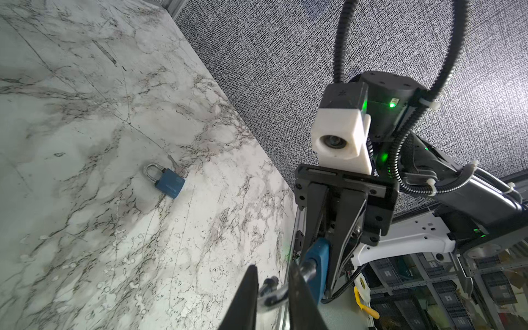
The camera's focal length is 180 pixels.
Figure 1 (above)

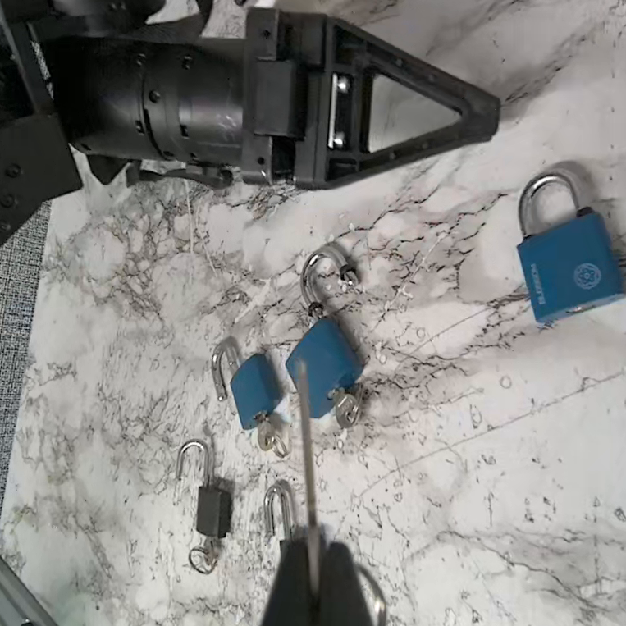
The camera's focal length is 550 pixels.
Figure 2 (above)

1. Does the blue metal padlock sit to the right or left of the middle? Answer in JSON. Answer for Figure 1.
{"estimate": "left"}
